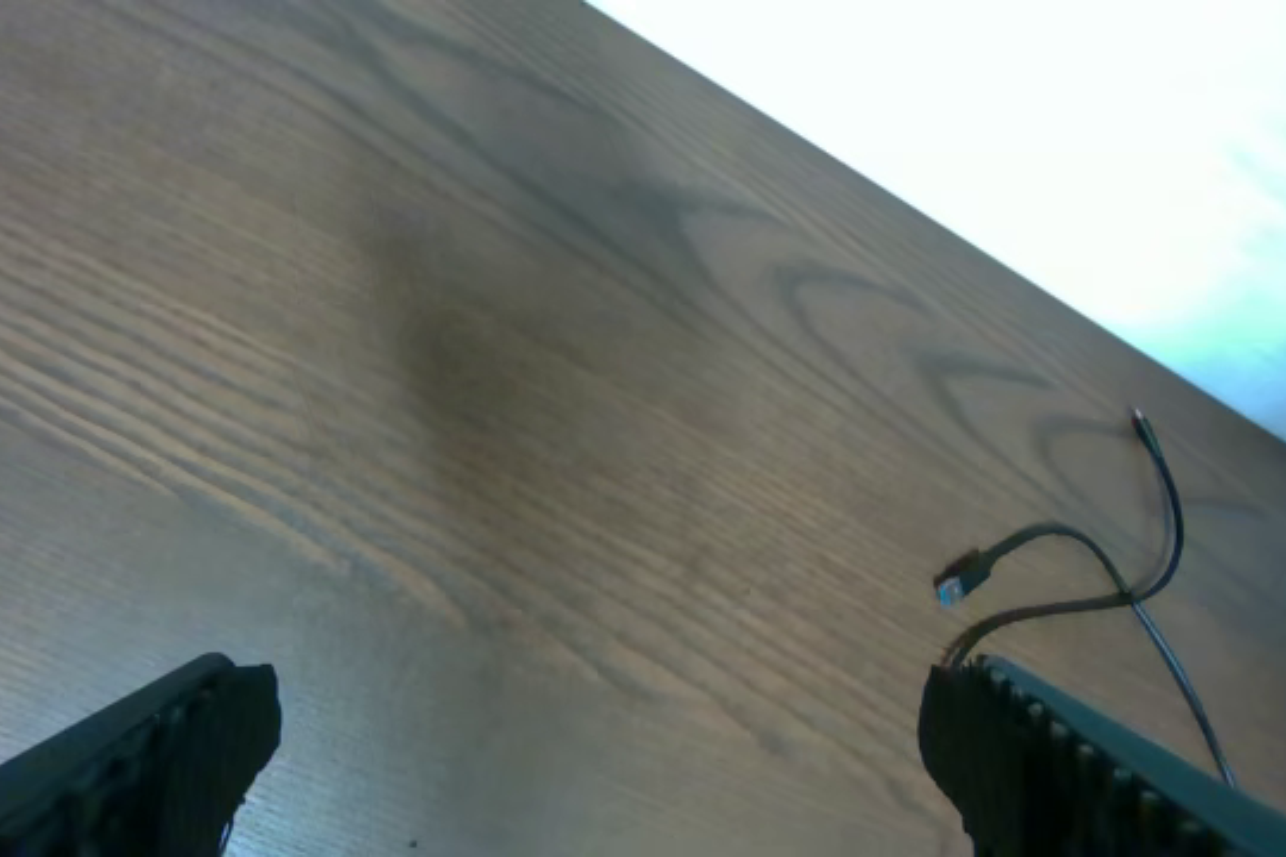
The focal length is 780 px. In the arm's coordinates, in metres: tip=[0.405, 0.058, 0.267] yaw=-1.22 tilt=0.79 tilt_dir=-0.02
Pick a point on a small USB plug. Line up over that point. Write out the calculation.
Small USB plug: at (960, 579)
Where the gripper would land: (389, 655)
Error right in the image ≈ 0.322 m
Error up in the image ≈ 0.042 m
Image right, in the arm's axes = (cos(yaw), sin(yaw)) = (cos(-1.22), sin(-1.22)) = (0.344, -0.939)
Image up, in the arm's axes = (-sin(yaw), cos(yaw)) = (0.939, 0.344)
Move = error right × image right + error up × image up = 0.322 × (0.344, -0.939) + 0.042 × (0.939, 0.344) = (0.150, -0.288) m
Target = tip + move = (0.405, 0.058) + (0.150, -0.288) = (0.555, -0.230) m
Length of the move = √(0.150² + (-0.288)²) = 0.325 m
Lined up before moving (within 0.02 m)? 0.325 ≥ 0.02, so no
